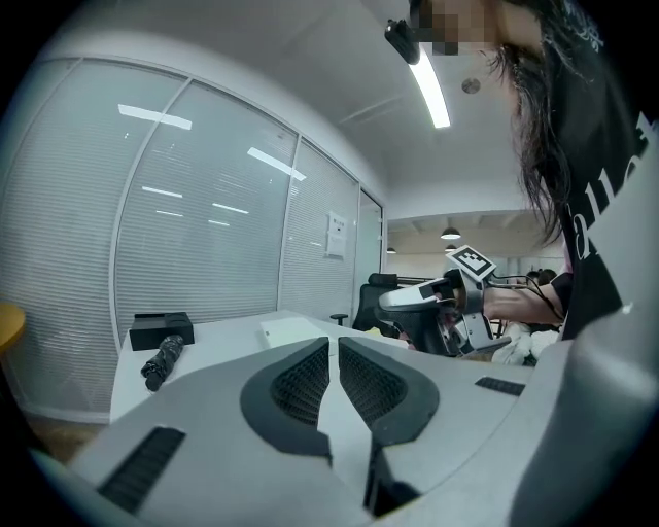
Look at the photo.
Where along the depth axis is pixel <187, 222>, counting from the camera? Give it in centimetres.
Looks like 68.4 centimetres.
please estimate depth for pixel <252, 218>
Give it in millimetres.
Depth: 993 millimetres.
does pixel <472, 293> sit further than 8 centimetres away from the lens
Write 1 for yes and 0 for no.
1
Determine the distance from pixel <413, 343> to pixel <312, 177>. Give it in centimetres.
roughly 155.8 centimetres
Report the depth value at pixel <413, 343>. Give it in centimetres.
It's roughly 19.1 centimetres from the lens.
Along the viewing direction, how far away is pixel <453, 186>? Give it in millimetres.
Maybe 2032 millimetres.
